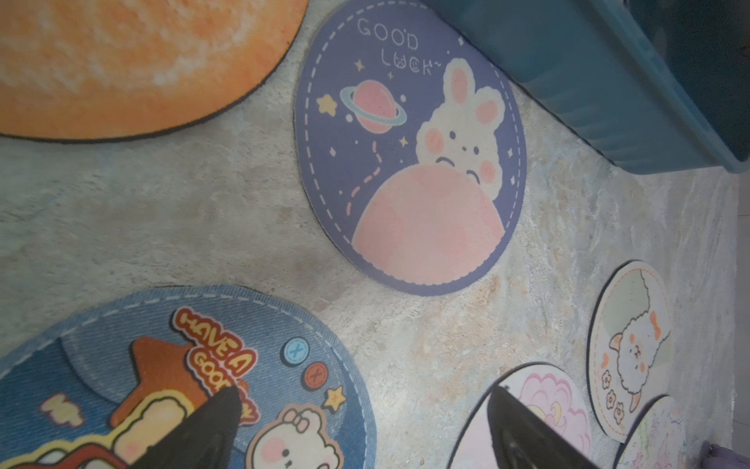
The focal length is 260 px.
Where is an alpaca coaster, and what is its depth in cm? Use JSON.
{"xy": [631, 323], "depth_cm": 27.6}
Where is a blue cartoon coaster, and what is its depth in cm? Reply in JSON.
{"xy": [410, 129], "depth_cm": 16.2}
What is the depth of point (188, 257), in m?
0.116
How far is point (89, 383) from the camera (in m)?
0.102
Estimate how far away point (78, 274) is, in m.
0.101
